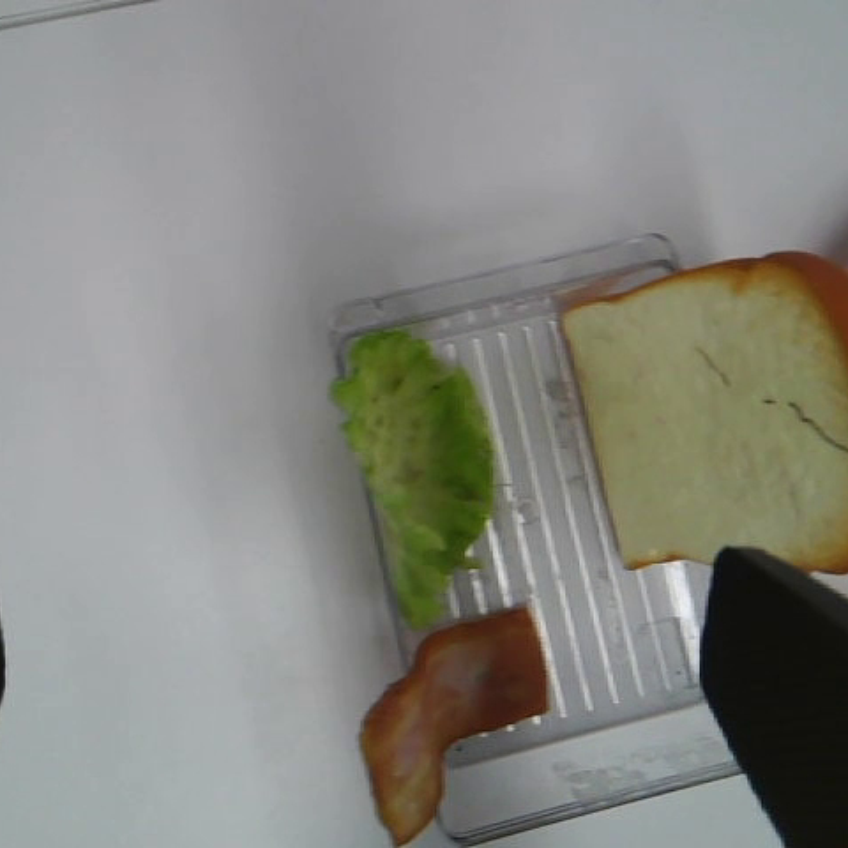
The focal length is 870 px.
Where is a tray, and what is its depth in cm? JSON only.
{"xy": [628, 732], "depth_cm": 36.2}
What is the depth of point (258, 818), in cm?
35.3
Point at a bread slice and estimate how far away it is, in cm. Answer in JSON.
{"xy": [741, 384], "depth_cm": 27.3}
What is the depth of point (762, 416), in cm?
26.7
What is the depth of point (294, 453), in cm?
36.3
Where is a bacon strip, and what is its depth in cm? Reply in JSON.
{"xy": [474, 681], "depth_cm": 35.3}
